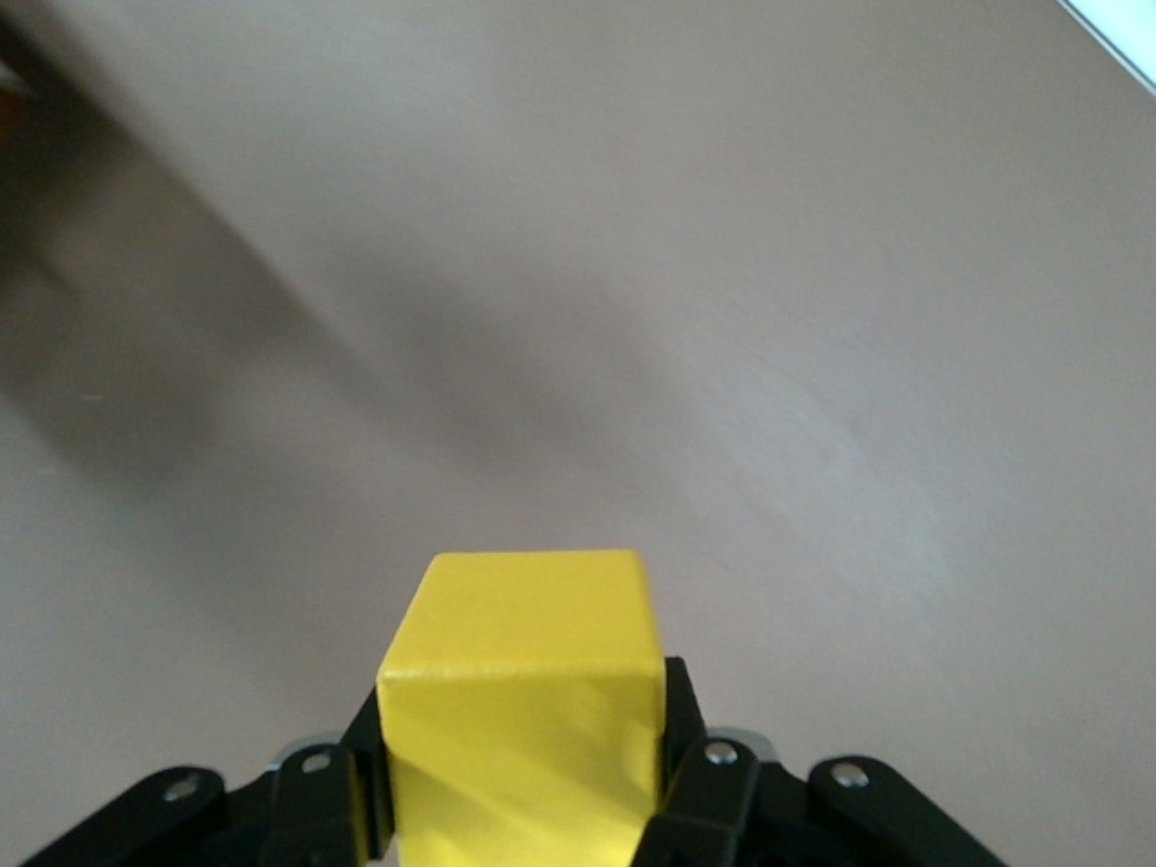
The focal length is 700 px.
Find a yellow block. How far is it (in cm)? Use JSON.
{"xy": [524, 687], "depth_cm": 12.2}
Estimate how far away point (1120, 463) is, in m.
0.362
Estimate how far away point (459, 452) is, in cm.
39.6
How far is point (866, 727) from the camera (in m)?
0.390
